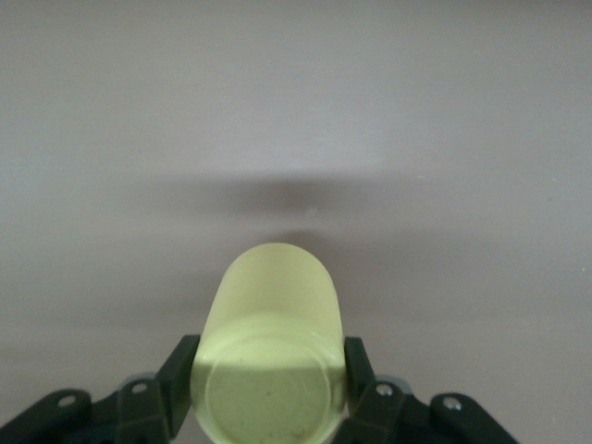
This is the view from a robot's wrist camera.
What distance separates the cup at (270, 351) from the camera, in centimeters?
12.5 cm

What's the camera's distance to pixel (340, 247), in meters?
0.302 m

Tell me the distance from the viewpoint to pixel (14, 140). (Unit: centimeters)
29.0 cm

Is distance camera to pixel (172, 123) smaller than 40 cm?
yes

